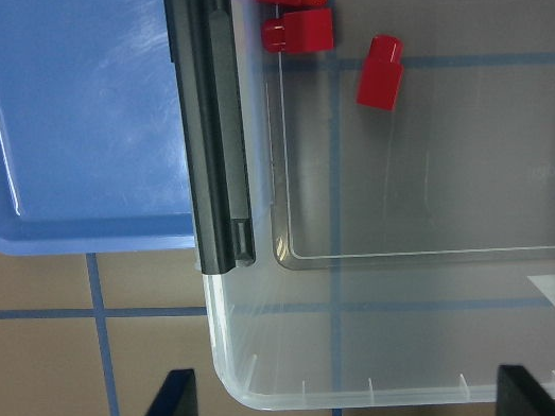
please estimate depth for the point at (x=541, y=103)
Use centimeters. Depth: 41.9 centimeters.
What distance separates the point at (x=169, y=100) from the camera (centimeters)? 44.5 centimeters, roughly.
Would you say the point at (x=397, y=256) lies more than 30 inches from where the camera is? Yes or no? No.
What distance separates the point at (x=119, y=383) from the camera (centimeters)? 54.4 centimeters or so.
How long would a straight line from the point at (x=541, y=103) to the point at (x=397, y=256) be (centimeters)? It's about 19.0 centimeters.
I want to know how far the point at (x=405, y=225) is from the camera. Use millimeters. Maybe 462 millimeters.
